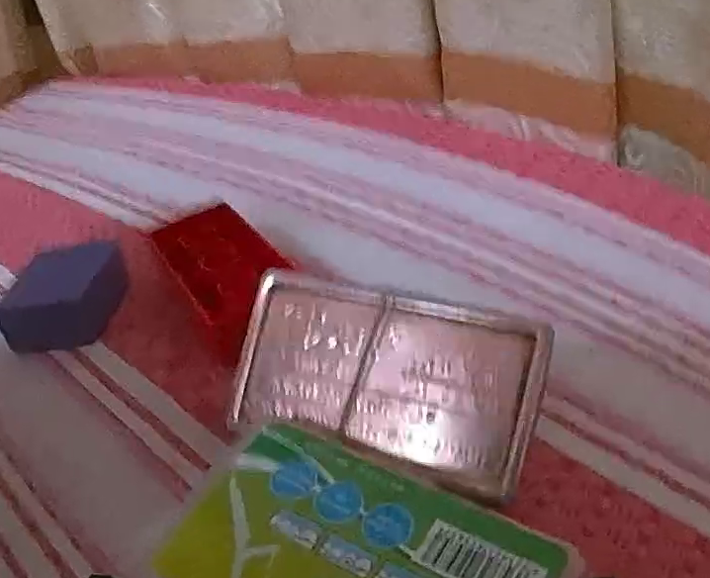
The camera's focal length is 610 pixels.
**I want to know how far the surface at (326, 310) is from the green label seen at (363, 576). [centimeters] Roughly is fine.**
I get 6cm.

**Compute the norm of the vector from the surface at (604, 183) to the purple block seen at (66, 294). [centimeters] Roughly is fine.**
The distance is about 22cm.

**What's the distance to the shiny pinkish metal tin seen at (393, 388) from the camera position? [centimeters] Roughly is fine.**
It's 13cm away.

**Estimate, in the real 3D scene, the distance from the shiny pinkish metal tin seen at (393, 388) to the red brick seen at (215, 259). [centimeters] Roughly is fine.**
~8cm

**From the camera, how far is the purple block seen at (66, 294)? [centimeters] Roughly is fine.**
Around 18cm.

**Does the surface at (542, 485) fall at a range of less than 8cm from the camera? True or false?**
False.

